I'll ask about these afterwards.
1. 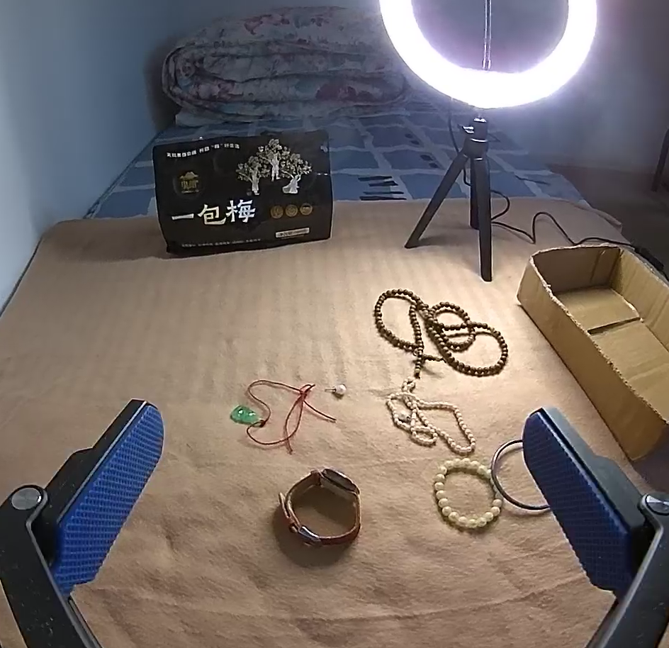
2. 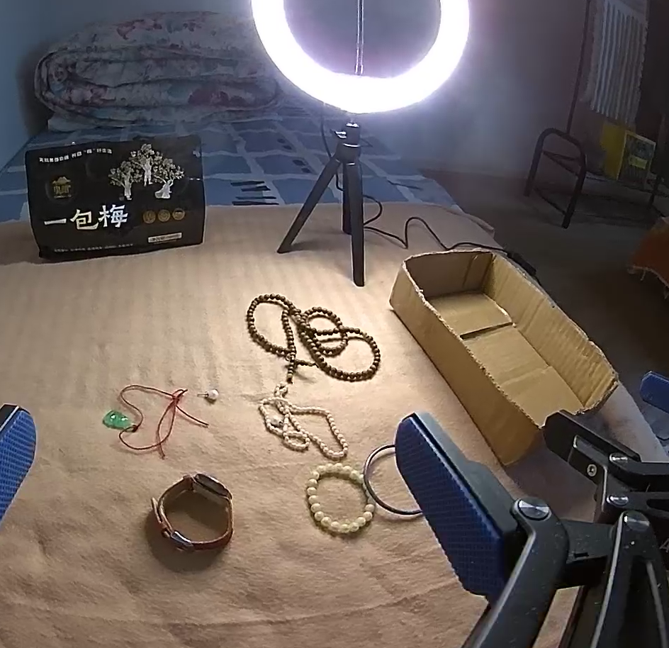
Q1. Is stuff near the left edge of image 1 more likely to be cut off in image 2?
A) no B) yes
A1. B

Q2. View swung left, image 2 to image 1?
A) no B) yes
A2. B

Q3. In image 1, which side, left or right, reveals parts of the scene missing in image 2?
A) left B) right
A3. A

